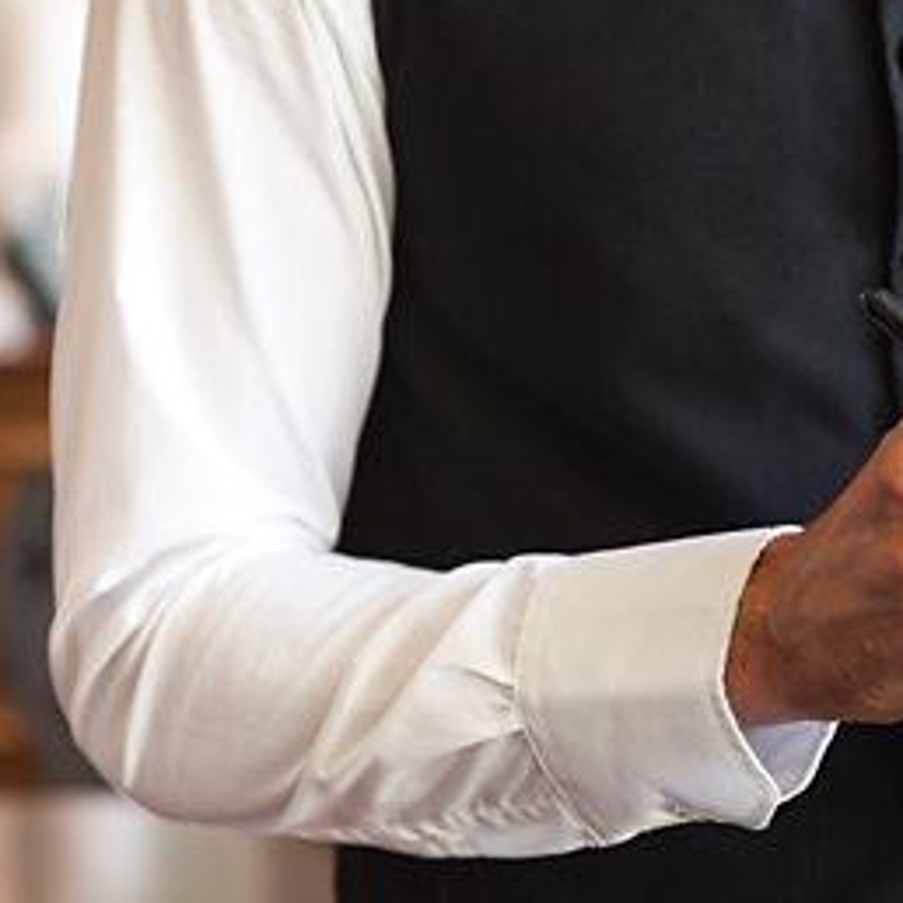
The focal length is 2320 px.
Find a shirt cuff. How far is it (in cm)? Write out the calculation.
Position in the image: (652, 691)
Edges: (596, 554), (705, 817)
Span in the image = √((705 − 596)² + (817 − 554)²) = 285 px
Real span ≈ 6.8 cm
Distance from the camera = focal length × real span ÷ span in the image = 2320 × 6.8 ÷ 285 = 55.4 cm
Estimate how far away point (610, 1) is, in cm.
62.8
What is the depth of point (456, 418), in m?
0.640
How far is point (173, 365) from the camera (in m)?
0.591
